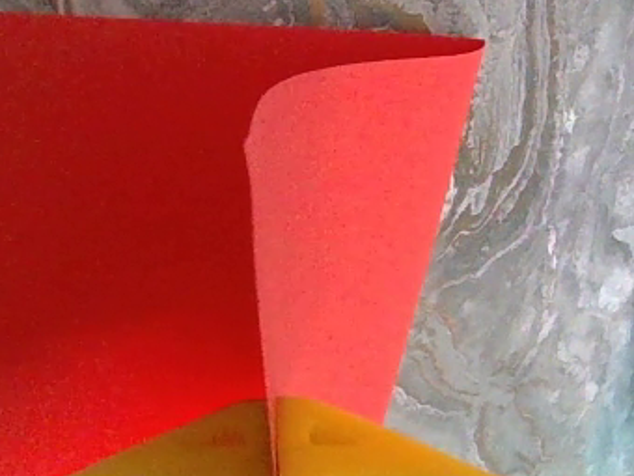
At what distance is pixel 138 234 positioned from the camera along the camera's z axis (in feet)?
0.310

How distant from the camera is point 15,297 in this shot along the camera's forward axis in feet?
0.293

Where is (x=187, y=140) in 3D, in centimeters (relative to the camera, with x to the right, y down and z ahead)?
(-1.7, -1.3, 9.3)

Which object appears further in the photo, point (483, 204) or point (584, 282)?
point (584, 282)

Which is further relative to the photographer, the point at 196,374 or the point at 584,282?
the point at 584,282

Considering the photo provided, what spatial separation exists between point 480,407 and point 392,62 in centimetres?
11.8

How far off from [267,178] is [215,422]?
0.119 feet

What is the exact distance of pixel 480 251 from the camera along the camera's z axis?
167mm

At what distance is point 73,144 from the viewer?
0.084m

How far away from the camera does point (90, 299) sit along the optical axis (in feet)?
0.311

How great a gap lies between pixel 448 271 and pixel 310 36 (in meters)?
0.075

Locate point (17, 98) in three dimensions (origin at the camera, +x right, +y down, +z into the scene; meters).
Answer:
(-0.034, -0.016, 0.079)

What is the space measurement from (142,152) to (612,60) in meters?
0.124

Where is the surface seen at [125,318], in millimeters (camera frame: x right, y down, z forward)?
(-26, 11, 99)

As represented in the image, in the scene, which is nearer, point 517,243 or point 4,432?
point 4,432

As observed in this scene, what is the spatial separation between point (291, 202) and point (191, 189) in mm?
19

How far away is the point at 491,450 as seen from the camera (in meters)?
0.221

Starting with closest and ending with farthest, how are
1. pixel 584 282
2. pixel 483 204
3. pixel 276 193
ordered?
pixel 276 193, pixel 483 204, pixel 584 282

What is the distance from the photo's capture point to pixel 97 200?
89 millimetres

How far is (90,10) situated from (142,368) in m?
0.050

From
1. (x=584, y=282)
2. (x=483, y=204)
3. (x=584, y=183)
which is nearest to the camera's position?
(x=483, y=204)

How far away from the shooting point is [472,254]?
0.166 m

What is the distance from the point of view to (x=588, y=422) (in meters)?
0.268
